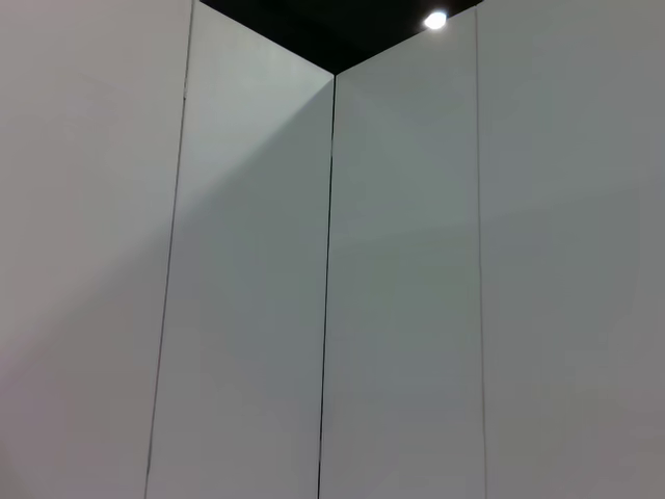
<question>closest to cam between the point at (277,29) and the point at (310,298)? Format: JSON</question>
<answer>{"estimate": "point at (310,298)"}</answer>
<question>what is distance between the point at (97,417) and the point at (277,29)
In m, please. Format: JSON</question>
<answer>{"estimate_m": 2.84}</answer>
<question>Distance from camera to the point at (269,167) minus distance to the point at (97,417): what is it in m? Format: JSON</question>
<answer>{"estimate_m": 0.32}</answer>
<question>Camera-to-point at (392,384) range in m? Format: JSON</question>
<answer>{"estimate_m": 1.21}</answer>
<question>At what distance from the camera does the point at (209,353) appear in m? Format: JSON</question>
<answer>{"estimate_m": 1.16}</answer>
<question>Check whether the distance from the camera to the point at (126,86) is below 0.63 m. Format: JSON</question>
<answer>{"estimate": false}</answer>
